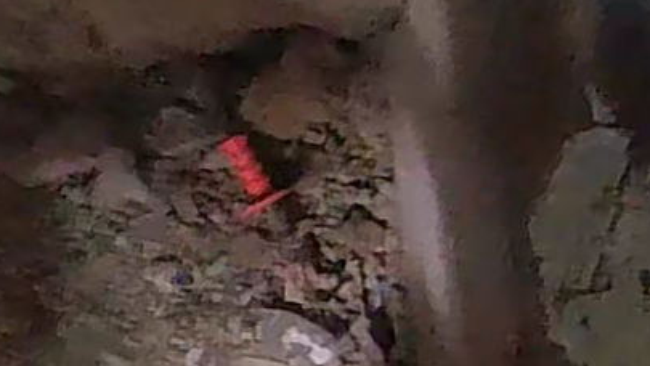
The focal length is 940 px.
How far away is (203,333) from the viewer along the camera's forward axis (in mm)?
1195

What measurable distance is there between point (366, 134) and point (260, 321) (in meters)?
0.28

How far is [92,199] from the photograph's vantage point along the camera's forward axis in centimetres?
118.0

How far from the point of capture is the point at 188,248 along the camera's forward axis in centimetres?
119.3

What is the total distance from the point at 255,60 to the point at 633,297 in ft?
3.13

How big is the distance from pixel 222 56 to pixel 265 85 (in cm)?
6.6

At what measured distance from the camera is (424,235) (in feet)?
3.98

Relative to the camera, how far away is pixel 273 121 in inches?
47.46

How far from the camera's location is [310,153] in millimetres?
1218

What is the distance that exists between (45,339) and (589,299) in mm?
1045

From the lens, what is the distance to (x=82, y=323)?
1.20 m

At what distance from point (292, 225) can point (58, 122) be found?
1.058 ft

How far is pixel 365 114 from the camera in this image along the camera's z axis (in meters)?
1.21

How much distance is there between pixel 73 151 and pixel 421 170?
445mm

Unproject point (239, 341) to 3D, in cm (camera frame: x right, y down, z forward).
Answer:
(-10.9, 20.2, 119.1)

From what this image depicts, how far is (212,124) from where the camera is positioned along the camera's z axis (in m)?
1.19

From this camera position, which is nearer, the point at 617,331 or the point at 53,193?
the point at 617,331

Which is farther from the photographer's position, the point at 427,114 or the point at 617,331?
the point at 427,114

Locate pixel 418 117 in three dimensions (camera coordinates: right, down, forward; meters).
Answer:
(0.117, -0.083, 1.206)

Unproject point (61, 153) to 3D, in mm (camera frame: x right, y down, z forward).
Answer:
(-334, -38, 1168)
